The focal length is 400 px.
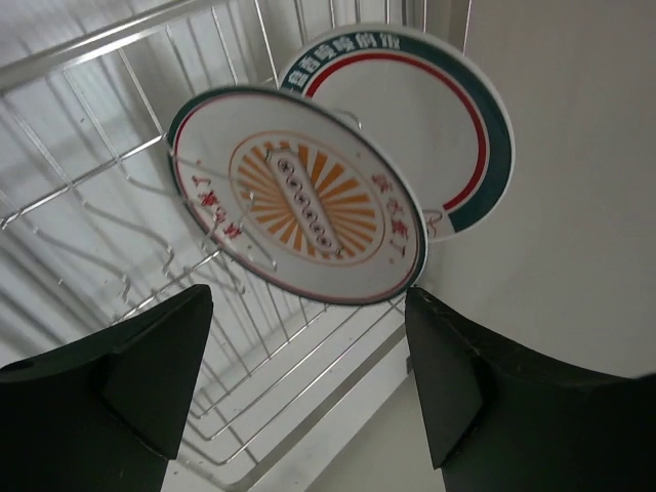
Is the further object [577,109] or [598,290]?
[598,290]

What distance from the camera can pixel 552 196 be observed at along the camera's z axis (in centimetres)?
43.1

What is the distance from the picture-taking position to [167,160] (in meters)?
0.272

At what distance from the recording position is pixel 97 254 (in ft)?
0.950

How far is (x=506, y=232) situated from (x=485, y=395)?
49.4 cm

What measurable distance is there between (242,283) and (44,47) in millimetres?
253

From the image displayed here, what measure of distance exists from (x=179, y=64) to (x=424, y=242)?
19.3 cm

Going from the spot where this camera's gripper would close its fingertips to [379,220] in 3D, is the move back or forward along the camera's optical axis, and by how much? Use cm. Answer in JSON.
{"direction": "forward", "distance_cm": 9.2}

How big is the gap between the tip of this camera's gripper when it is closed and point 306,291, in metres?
0.175

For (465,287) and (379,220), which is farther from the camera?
(465,287)

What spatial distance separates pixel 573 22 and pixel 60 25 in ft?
1.174

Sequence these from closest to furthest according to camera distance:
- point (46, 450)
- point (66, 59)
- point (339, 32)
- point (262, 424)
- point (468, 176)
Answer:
1. point (46, 450)
2. point (66, 59)
3. point (339, 32)
4. point (468, 176)
5. point (262, 424)

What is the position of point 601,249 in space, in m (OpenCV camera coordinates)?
(0.301, 0.000, 0.426)

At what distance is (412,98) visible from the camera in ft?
0.879

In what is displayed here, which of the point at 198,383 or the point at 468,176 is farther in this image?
the point at 198,383

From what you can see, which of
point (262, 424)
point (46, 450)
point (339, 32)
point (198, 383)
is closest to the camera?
point (46, 450)

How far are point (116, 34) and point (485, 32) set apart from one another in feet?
1.051

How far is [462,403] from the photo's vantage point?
0.086m

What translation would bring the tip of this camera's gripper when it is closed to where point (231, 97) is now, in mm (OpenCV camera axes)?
(-41, -97, 61)

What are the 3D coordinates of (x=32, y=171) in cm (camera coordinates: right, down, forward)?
(-17.0, -4.6, 23.4)

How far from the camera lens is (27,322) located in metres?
0.279

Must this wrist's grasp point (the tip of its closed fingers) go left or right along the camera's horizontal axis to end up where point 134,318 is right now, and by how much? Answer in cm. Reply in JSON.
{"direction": "left", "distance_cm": 4.5}

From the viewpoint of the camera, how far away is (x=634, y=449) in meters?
0.044

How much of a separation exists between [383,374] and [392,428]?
0.241 metres

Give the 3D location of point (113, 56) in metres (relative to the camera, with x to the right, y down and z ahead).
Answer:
(-0.120, -0.112, 0.231)

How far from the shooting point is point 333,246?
28.1cm

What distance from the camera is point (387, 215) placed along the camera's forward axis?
233mm
